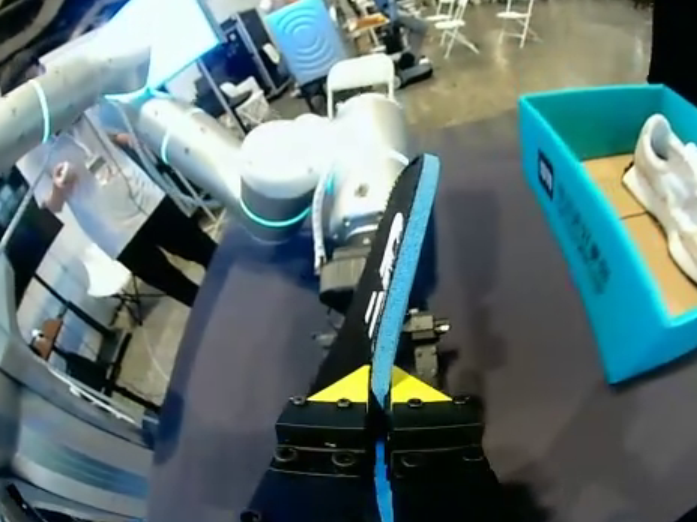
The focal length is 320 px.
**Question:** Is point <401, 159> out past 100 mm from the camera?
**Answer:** Yes

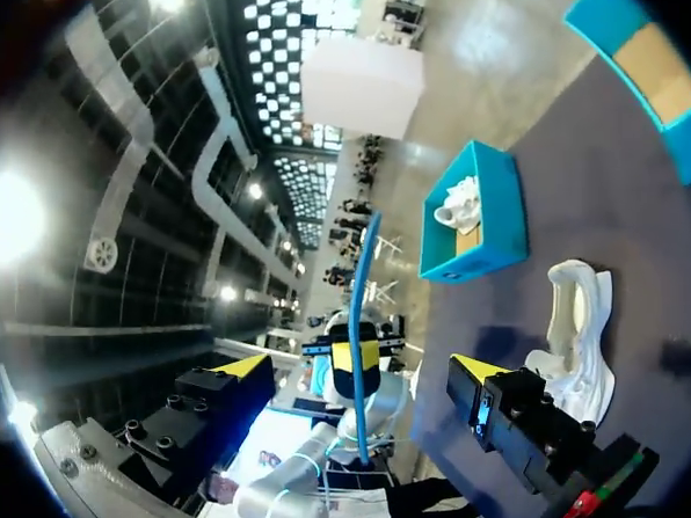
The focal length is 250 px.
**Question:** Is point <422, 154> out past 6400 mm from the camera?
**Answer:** No

